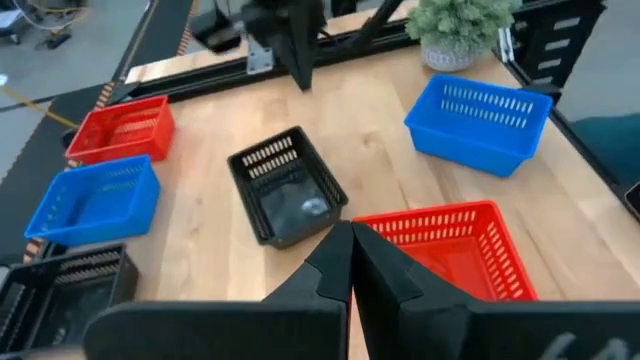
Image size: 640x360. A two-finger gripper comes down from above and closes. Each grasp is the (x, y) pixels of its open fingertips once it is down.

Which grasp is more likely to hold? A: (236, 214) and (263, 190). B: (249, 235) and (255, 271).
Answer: A

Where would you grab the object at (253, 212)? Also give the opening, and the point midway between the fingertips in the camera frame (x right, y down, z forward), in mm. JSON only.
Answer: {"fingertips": [[305, 178], [333, 161]], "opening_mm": 46, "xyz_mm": [-4, -18, 441]}

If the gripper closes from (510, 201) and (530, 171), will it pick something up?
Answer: No

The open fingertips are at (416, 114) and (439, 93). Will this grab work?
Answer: No

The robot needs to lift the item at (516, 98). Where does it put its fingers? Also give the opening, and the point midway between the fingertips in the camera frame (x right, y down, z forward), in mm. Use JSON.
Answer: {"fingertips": [[404, 112], [435, 124]], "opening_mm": 50, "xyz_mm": [137, -92, 461]}

